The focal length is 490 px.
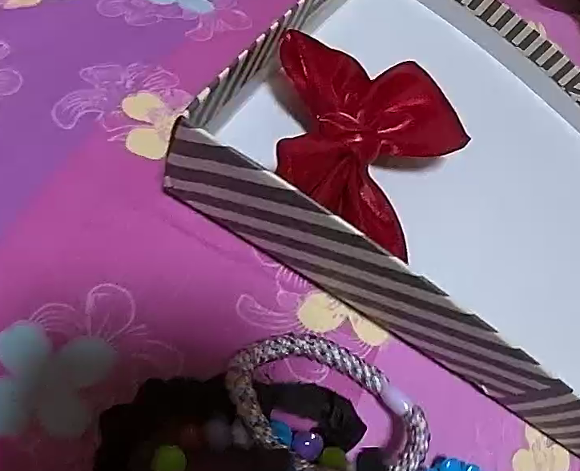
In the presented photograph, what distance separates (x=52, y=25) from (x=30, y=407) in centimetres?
15.8

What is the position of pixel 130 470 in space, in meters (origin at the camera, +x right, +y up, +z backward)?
(-0.042, -0.058, -0.110)

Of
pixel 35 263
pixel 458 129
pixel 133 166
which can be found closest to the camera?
pixel 35 263

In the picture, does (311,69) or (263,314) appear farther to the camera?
(311,69)

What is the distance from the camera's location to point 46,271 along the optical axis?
14.0 centimetres

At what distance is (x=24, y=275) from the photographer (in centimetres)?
13.6

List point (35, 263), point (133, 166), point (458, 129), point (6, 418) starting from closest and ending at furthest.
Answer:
point (6, 418) → point (35, 263) → point (133, 166) → point (458, 129)

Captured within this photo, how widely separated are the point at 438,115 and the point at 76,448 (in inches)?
7.20

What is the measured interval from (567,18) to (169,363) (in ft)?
1.661

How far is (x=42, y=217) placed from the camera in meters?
0.147

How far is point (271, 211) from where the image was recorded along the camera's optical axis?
14.5 centimetres

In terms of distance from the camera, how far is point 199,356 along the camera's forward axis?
145 mm

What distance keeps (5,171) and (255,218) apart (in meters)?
0.089

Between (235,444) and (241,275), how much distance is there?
0.057 meters

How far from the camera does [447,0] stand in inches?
11.02

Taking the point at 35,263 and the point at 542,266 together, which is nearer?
the point at 35,263

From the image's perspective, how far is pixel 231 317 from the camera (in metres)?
0.154

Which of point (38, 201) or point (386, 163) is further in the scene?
point (386, 163)

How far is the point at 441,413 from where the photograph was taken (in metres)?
0.165

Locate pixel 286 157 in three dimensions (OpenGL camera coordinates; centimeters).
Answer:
(-0.1, 2.4, -14.8)

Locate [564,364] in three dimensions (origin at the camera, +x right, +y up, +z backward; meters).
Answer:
(0.127, -0.055, -0.197)

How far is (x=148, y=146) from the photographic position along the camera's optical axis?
0.173 metres

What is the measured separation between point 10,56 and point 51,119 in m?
0.043
